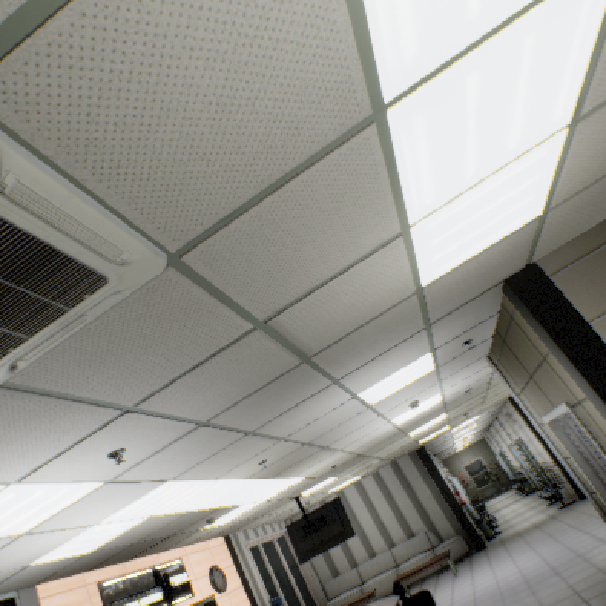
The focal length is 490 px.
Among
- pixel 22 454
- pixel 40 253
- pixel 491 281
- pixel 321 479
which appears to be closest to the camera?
pixel 40 253

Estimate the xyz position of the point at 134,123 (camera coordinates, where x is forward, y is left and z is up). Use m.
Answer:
(1.44, 0.50, 0.52)

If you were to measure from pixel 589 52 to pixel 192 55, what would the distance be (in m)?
1.86

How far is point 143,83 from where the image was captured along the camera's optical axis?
4.47 ft

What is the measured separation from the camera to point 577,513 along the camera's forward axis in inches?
489

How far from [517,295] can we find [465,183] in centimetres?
212

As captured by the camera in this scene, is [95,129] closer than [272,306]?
Yes

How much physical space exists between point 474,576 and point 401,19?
12.5 m

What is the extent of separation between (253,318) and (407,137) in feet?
4.18

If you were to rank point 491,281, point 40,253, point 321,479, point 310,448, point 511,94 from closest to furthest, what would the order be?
point 40,253 < point 511,94 < point 491,281 < point 310,448 < point 321,479

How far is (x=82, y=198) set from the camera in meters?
1.54

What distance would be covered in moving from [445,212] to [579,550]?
29.4 ft

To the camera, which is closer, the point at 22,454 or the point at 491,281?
the point at 22,454

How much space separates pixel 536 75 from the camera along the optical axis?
2.26 m

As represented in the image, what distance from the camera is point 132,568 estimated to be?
26.0ft

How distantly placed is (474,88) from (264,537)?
13.6 metres

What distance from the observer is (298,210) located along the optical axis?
2.19 m

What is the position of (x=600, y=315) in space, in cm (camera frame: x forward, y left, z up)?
(429, -246, -12)

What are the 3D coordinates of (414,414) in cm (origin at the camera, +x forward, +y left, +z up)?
(911, -203, -210)

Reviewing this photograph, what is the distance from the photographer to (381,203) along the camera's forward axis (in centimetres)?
248

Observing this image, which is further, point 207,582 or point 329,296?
point 207,582

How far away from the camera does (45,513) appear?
3.87m

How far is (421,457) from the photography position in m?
15.5
